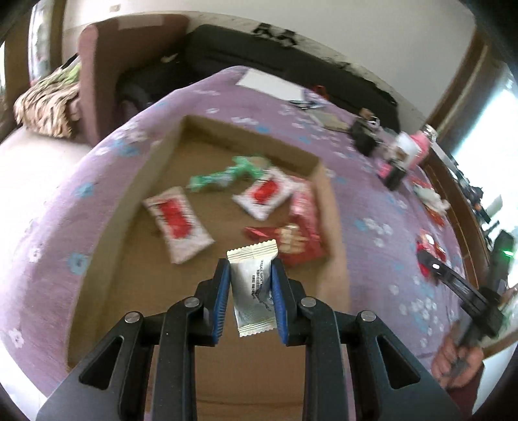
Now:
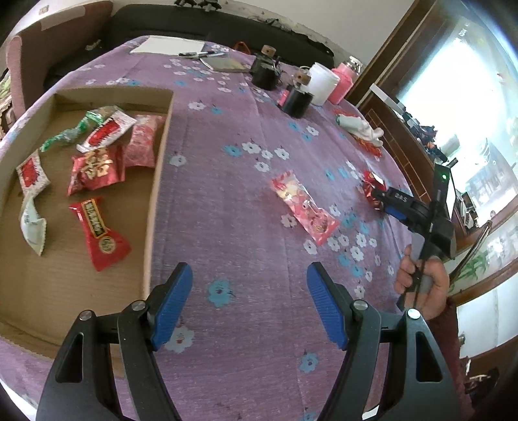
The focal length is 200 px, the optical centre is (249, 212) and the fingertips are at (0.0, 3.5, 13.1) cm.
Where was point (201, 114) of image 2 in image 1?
[332, 182]
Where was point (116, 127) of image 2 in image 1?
[280, 187]
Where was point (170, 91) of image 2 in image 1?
[316, 156]
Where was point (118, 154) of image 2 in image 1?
[307, 229]
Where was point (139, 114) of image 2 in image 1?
[290, 175]
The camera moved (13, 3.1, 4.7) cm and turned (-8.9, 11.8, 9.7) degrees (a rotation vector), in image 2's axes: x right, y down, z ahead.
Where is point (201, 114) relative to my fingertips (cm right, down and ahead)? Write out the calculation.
Same point in image 1: (332, 182)
Lens distortion: too large to triangulate
Depth ≈ 26.4 cm
Right of the camera ≈ -7.1 cm
Down from the camera ≈ -14.5 cm
From the fingertips = (right, down, depth) - fingertips = (-7.1, -14.5, 26.4) - (0.0, 3.5, 13.1) = (-7.1, -18.0, 13.3) cm
Is that point where the fingertips would close? no
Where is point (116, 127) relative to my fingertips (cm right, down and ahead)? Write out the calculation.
Same point in image 1: (280, 187)
Lens distortion: too large to triangulate
Depth ≈ 17.6 cm
Right of the camera ≈ -15.2 cm
Down from the camera ≈ -9.8 cm
From the fingertips = (right, down, depth) - fingertips = (-15.2, -9.8, 17.6) - (0.0, 3.5, 13.1) = (-15.2, -13.3, 4.5) cm
Is that point where the fingertips would close? no
